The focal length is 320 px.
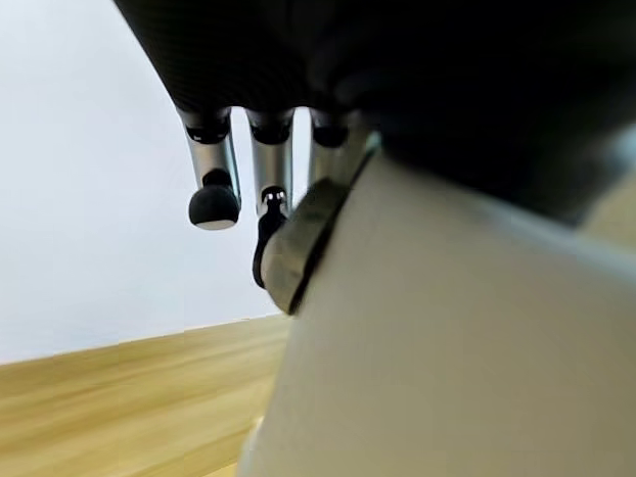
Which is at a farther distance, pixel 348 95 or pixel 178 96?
pixel 178 96

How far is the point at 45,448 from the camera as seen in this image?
10.2cm

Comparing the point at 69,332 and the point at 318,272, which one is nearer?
the point at 318,272

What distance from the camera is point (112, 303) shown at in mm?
174

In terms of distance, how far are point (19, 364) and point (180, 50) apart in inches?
4.68

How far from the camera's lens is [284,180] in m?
0.131

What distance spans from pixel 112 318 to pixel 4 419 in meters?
0.073

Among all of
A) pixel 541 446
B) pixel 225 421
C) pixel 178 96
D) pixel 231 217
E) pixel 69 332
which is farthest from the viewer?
pixel 69 332

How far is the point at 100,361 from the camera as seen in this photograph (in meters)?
0.123

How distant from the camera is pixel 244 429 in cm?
14.0

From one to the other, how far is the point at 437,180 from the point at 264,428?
0.076 m

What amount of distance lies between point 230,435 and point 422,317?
0.130 m

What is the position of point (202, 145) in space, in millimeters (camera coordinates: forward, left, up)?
(120, 42, 34)

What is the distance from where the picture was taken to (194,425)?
13.1 centimetres

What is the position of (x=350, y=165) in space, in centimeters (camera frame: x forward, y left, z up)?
(7.7, -0.8, 1.7)

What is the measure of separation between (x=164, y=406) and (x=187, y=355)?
2.1cm

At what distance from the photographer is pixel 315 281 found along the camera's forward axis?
64mm

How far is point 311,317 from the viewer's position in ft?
0.207

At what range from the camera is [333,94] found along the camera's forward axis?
7.1 centimetres

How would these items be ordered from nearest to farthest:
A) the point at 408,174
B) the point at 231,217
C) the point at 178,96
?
the point at 408,174, the point at 178,96, the point at 231,217

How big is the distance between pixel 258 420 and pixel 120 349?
0.067 meters

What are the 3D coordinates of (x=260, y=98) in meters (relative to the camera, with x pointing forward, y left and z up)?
(0.081, 0.014, 0.034)

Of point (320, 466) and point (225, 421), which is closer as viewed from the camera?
point (320, 466)
